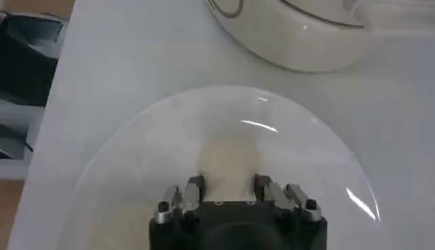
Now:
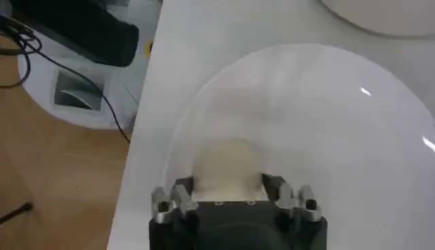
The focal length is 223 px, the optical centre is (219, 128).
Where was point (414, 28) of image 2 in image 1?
[320, 64]
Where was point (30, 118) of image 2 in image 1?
out of view
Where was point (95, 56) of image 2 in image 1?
[12, 98]
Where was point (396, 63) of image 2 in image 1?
[311, 97]
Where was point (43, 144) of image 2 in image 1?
out of view
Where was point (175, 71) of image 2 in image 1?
[75, 125]
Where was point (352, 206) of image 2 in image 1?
out of view
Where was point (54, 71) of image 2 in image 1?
out of view
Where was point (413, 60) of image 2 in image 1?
[326, 93]
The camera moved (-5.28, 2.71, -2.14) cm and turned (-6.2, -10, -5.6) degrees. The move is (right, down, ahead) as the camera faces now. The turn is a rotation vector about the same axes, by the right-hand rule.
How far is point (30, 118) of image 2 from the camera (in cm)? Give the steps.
Same point in image 1: out of view, so can't triangulate
Estimated depth ~ 102.3 cm
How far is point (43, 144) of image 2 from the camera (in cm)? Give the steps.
Same point in image 1: out of view, so can't triangulate
Estimated depth ~ 100.3 cm
